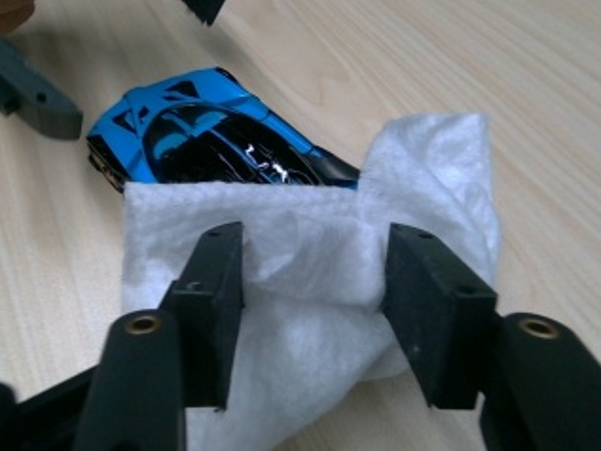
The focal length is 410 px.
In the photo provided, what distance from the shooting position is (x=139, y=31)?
234mm

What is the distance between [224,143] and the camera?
0.153 meters

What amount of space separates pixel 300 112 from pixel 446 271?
0.140 metres

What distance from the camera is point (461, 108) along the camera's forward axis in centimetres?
20.4

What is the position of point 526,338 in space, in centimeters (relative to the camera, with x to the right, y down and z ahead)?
(3.5, 1.8, 6.7)

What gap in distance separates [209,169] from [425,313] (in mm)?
98

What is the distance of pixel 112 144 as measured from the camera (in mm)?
154

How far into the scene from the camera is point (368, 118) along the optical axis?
0.651 ft

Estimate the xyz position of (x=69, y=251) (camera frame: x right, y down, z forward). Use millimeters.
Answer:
(-89, 10, 153)

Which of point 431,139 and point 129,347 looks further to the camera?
point 431,139

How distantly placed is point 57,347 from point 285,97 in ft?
0.482

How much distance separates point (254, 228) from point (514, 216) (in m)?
0.116

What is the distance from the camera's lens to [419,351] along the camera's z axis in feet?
0.263

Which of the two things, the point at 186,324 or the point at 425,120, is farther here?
the point at 425,120

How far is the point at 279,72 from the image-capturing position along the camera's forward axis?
21.5cm

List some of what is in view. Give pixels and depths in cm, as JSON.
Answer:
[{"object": "wipe", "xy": [431, 177], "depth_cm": 12.6}, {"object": "car", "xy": [205, 141], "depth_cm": 15.3}]

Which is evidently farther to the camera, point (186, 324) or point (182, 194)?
point (182, 194)

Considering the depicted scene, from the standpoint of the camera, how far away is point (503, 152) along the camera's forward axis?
0.618 ft
